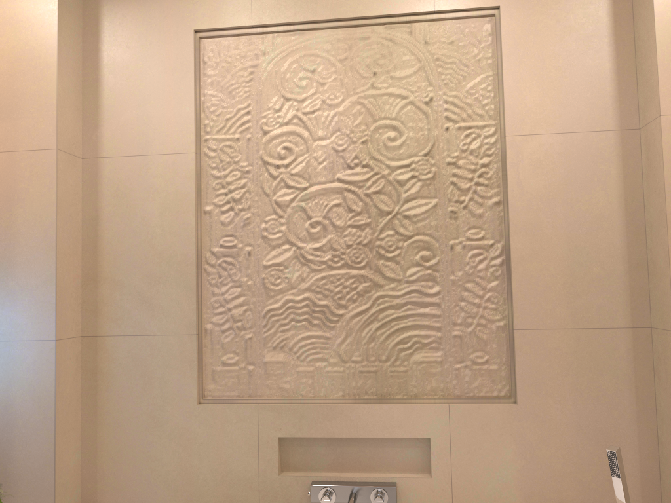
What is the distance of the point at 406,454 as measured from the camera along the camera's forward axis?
1.95 meters

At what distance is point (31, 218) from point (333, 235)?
1017 millimetres

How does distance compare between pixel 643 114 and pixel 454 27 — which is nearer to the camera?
pixel 643 114

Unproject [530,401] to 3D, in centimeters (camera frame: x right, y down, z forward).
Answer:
(63, 48, 187)

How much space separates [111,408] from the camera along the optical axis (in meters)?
2.03

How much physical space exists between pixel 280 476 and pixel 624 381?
45.5 inches

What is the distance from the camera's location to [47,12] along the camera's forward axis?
1.99m

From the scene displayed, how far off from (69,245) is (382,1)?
1370 millimetres

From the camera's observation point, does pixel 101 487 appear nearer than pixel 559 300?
No

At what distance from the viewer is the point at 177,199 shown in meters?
2.05

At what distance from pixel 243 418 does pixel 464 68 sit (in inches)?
55.6

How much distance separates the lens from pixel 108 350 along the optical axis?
2.05 metres

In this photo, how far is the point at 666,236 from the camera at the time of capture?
172 cm

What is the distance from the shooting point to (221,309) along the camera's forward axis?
204cm

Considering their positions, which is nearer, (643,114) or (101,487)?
(643,114)

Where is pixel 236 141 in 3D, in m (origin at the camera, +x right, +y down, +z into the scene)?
(-0.35, -0.39, 2.07)

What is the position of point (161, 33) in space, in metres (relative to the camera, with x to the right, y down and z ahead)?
(-0.63, -0.79, 2.10)

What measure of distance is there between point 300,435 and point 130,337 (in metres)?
0.69

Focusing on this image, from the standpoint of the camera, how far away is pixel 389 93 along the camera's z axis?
6.60 ft

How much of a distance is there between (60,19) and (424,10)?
4.11 ft

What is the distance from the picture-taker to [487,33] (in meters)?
1.98
